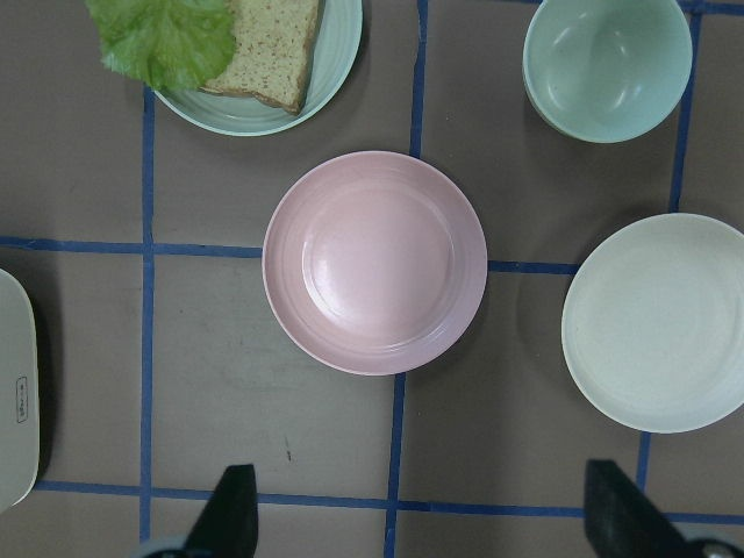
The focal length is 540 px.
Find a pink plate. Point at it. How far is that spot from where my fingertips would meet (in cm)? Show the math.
Where the fingertips would meet: at (416, 473), depth ≈ 16.0 cm
Pink plate: at (376, 262), depth ≈ 49.9 cm
Forward = object depth − fingertip depth = 49.9 − 16.0 = 33.9 cm
Right of the fingertips ≈ -1.3 cm
Down from the fingertips ≈ -7.3 cm
Total distance = √(forward² + right² + down²) = √(33.9² + (-1.3)² + (-7.3)²) = 34.7 cm
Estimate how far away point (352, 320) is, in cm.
50.2
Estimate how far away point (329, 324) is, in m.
0.499
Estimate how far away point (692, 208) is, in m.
0.496
